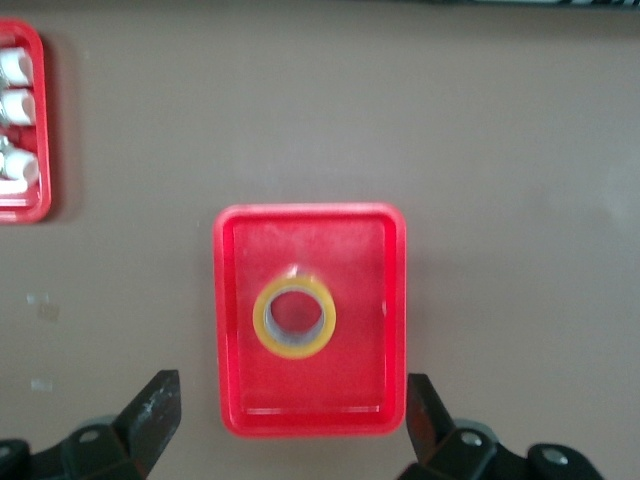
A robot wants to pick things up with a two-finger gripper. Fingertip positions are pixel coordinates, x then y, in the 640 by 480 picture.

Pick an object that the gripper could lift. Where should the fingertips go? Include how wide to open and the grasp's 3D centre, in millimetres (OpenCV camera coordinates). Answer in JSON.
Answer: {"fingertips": [[250, 299], [278, 306]], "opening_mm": 41, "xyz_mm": [-82, 87, 550]}

